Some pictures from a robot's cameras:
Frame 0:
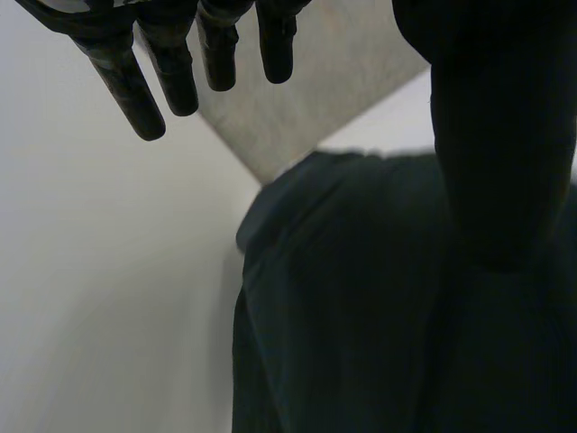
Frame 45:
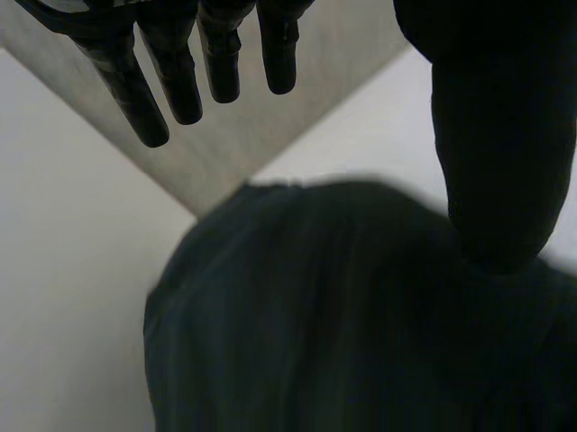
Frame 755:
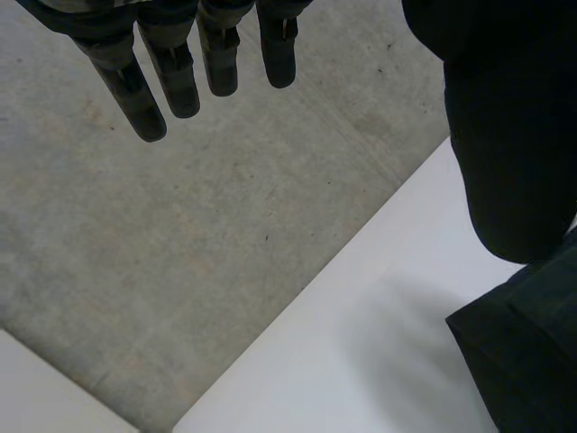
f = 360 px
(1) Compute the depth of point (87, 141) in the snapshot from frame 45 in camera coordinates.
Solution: Point (87, 141) in the snapshot from frame 45 sits 52.0 cm from the camera.
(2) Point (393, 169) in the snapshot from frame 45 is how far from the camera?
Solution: The scene depth at point (393, 169) in the snapshot from frame 45 is 35.1 cm.
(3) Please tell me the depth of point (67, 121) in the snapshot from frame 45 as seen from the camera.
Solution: Measured from the camera, point (67, 121) in the snapshot from frame 45 is 50.8 cm away.
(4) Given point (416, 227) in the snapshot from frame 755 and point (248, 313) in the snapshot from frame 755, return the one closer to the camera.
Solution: The nearer to the camera, of point (416, 227) in the snapshot from frame 755 and point (248, 313) in the snapshot from frame 755, is point (416, 227) in the snapshot from frame 755.
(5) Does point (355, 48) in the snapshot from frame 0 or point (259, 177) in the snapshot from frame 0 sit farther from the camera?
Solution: Of point (355, 48) in the snapshot from frame 0 and point (259, 177) in the snapshot from frame 0, the more distant from the viewpoint is point (259, 177) in the snapshot from frame 0.
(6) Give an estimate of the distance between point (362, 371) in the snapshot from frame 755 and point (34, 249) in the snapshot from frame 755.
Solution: Measured in 3D, the distance from point (362, 371) in the snapshot from frame 755 to point (34, 249) in the snapshot from frame 755 is 49.4 cm.
